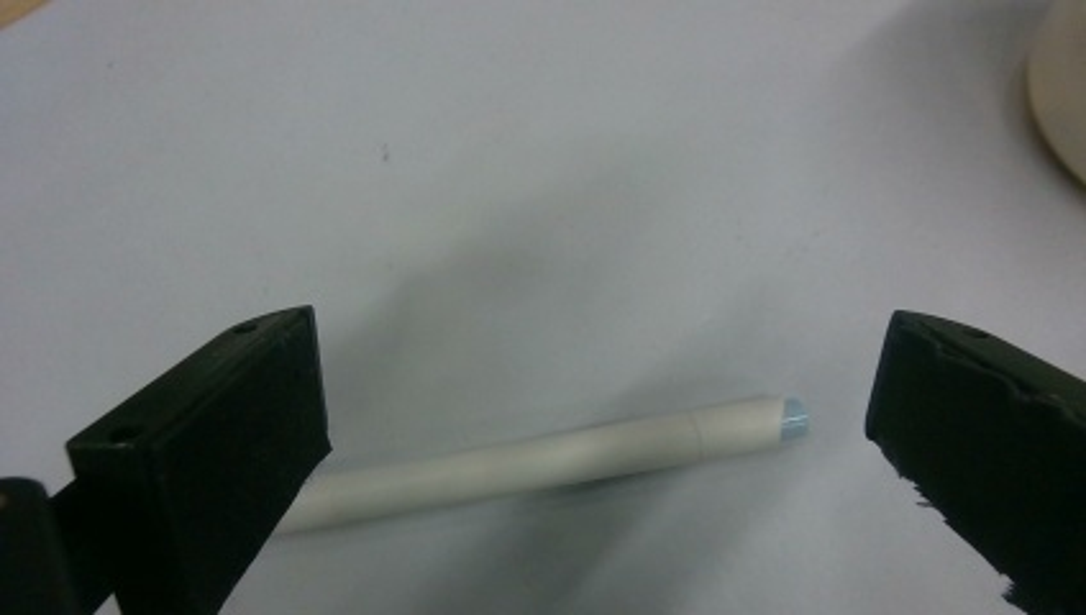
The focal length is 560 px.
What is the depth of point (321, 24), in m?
0.206
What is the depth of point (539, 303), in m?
0.164
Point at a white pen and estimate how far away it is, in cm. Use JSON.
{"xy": [539, 459], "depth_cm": 14.0}
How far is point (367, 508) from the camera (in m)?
0.140
